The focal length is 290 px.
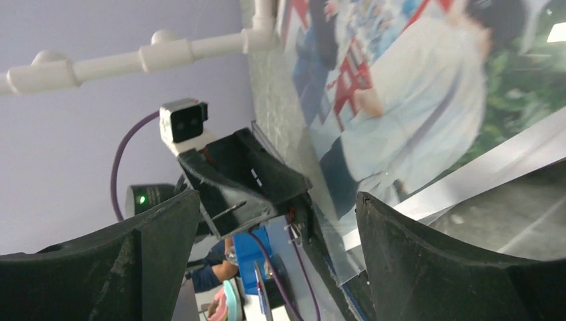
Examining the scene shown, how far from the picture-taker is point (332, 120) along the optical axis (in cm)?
27.2

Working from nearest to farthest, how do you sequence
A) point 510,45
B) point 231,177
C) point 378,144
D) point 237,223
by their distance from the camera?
point 510,45 → point 378,144 → point 237,223 → point 231,177

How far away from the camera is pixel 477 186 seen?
0.127 metres

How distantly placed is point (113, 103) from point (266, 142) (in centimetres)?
34.7

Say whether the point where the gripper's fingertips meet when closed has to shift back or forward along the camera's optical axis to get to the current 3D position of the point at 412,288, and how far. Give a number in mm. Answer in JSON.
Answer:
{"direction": "back", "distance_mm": 69}

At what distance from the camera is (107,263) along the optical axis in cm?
7.3

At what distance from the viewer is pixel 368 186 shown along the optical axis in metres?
0.228

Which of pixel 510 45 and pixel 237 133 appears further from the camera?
pixel 237 133

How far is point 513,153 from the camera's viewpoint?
0.356 ft

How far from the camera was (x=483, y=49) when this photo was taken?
4.43 inches

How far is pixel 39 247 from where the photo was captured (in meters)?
0.731

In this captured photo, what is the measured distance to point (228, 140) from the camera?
1.145ft

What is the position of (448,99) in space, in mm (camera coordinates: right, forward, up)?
(75, 134, 28)

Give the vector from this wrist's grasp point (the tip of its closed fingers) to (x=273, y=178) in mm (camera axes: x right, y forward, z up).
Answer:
(-10, 178, -3)

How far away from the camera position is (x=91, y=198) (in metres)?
0.712

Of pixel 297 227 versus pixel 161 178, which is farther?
pixel 161 178

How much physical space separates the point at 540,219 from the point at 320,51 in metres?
0.209

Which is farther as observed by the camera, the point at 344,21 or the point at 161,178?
the point at 161,178

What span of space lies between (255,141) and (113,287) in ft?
0.926

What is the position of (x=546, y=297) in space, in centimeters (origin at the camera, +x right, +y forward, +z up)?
(3.9, 4.3, -2.1)

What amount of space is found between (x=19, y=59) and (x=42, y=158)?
0.210 metres

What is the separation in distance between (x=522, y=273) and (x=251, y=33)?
16.25 inches

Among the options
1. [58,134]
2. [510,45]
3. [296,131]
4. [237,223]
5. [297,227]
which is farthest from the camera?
[58,134]

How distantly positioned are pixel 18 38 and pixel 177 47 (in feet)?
1.329

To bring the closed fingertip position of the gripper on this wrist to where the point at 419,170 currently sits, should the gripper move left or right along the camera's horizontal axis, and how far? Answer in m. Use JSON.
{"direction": "right", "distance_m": 0.080}

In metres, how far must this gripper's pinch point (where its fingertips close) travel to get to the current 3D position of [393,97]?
0.093

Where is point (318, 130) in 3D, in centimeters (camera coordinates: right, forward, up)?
(3.2, 31.4, 3.1)
